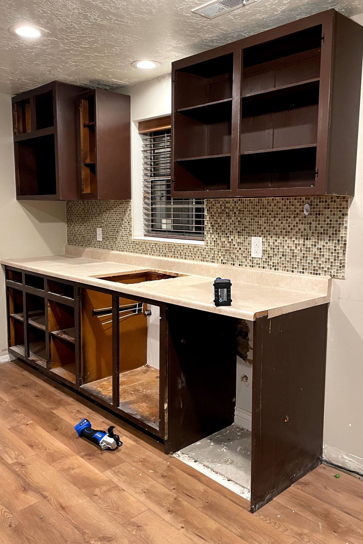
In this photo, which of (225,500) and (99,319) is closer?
(225,500)

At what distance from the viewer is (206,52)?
98.7 inches

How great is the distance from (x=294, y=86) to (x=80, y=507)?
225 cm

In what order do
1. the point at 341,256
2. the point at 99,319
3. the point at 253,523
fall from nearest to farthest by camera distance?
the point at 253,523 → the point at 341,256 → the point at 99,319

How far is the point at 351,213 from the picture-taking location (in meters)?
2.30

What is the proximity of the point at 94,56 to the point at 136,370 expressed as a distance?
2.30 m

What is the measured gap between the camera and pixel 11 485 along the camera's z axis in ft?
7.44

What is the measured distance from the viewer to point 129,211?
12.2 ft

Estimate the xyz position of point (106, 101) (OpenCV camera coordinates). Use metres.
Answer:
(-0.58, -1.31, 3.41)

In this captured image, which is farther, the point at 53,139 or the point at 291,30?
the point at 53,139

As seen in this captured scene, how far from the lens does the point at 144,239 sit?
143 inches

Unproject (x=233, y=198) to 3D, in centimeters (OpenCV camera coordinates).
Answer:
(32, -46, 275)

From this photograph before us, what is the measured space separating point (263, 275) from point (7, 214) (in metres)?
2.49

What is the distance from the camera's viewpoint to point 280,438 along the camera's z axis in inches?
86.5

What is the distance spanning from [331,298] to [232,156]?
0.95 meters

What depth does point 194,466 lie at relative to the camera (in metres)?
2.43

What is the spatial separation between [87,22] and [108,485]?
2.38 meters

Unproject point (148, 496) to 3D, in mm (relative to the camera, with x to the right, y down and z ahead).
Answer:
(-162, 1088, 2175)

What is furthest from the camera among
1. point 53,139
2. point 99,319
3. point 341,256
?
point 53,139

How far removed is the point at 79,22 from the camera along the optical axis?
2296 mm

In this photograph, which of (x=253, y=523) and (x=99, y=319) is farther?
(x=99, y=319)

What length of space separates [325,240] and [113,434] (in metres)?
1.67

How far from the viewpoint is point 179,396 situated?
2529 millimetres
